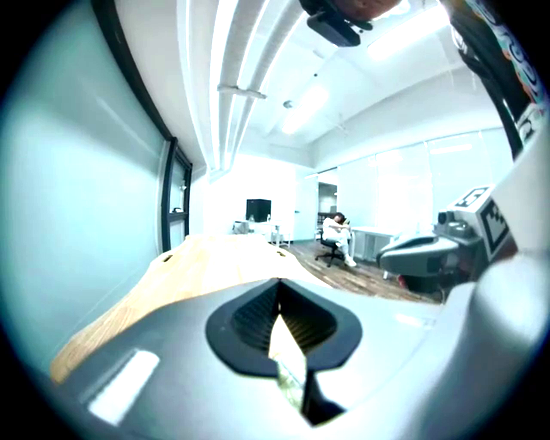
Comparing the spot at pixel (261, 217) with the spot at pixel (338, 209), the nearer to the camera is the spot at pixel (261, 217).
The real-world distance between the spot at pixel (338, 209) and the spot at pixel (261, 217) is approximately 2.30 metres.
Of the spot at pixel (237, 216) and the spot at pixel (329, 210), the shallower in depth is the spot at pixel (237, 216).
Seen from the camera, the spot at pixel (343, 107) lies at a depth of 2.40 metres.
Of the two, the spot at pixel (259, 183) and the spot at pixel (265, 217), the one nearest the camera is the spot at pixel (265, 217).
